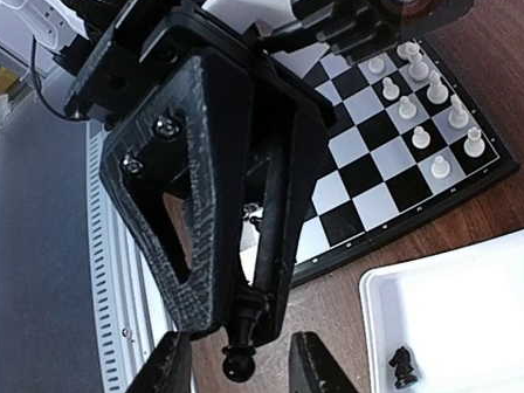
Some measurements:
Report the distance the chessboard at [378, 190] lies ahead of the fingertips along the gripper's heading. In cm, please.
Roughly 21.2 cm.
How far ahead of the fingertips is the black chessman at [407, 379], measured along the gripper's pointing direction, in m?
Still 0.082 m.
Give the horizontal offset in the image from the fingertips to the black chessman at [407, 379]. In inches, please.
4.9 in right or so.
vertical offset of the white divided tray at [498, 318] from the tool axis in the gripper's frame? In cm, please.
The gripper should go 12.6 cm down.
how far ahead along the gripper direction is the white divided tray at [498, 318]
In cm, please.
About 9.5 cm.
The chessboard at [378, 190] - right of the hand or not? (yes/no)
yes
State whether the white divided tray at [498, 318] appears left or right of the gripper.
Right, no doubt.
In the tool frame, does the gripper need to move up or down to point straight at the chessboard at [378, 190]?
You'd move down.
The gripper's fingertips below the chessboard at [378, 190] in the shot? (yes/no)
Yes.
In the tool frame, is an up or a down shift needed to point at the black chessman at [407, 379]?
Shift down.
